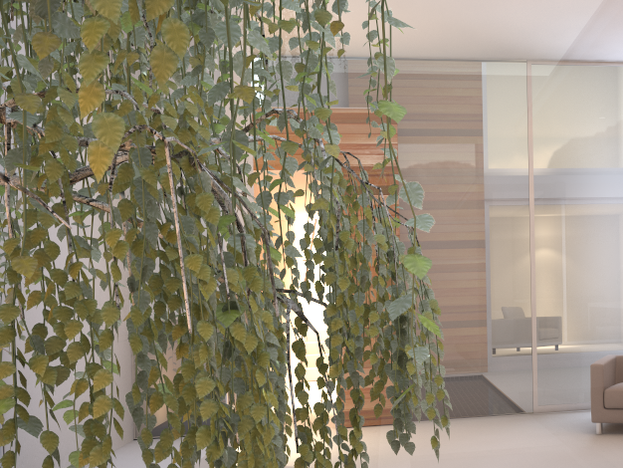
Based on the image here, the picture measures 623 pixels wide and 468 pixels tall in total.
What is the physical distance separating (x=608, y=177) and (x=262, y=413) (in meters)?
2.70

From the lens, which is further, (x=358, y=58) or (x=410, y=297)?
(x=358, y=58)

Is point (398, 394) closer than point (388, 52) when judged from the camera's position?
Yes

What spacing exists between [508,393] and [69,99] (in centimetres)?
266

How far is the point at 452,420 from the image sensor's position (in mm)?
3309

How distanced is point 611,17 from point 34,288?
7.98 feet

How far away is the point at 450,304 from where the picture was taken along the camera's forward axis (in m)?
3.34

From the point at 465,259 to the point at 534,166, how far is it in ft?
1.55

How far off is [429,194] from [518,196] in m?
0.36

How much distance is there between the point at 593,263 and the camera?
330 cm

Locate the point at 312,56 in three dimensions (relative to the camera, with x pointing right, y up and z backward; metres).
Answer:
(0.00, 0.23, -1.16)

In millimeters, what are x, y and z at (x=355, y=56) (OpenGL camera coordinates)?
(164, 693, -3445)

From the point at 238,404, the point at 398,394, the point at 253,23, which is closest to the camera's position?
the point at 238,404

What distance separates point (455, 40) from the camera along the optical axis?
342 centimetres

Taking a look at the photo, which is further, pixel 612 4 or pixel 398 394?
pixel 612 4

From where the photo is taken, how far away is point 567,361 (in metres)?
3.28

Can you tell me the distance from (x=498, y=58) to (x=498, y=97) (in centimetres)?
16

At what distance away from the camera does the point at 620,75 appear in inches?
132

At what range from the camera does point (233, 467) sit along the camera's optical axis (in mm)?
1301

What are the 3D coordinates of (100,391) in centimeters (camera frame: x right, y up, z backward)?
(-21, -16, -95)

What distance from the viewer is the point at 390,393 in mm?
1333

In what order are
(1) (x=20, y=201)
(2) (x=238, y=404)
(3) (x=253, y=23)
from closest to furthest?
(2) (x=238, y=404) → (1) (x=20, y=201) → (3) (x=253, y=23)

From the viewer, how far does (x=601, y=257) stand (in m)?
3.30
